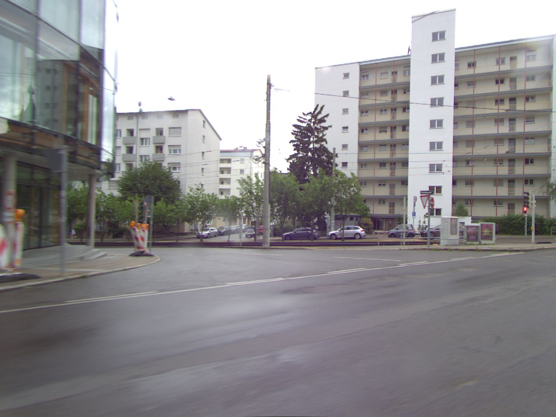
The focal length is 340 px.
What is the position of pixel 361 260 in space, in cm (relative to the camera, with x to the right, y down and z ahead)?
(264, 157, 1069)

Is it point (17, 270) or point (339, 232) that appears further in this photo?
point (339, 232)

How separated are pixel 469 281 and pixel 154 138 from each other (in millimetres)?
56016

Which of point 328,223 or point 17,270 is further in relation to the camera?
point 328,223

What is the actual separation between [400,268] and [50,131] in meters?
12.0

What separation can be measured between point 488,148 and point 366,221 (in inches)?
810

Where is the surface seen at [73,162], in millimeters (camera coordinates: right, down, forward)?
(-8235, -1788, 14075)

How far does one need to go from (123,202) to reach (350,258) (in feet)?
138

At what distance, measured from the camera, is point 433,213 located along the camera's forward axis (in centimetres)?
4366

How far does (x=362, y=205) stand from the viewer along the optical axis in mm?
49722

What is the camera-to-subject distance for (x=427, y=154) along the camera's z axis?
44.0m

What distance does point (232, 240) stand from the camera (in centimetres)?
2891

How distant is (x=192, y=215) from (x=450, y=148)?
3268cm

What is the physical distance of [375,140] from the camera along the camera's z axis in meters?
53.3

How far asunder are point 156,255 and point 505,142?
50918 millimetres

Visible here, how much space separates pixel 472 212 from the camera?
4864 centimetres

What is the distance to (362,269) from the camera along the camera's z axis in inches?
343

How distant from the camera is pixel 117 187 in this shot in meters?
57.9

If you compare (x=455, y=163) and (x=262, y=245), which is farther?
(x=455, y=163)

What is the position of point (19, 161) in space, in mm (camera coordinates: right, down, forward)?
(-10184, -1768, 13830)

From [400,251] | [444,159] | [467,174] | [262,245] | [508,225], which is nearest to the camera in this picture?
[400,251]

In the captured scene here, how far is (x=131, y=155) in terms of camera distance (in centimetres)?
5711

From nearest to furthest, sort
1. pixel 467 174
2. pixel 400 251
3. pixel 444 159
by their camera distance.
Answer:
pixel 400 251 < pixel 444 159 < pixel 467 174
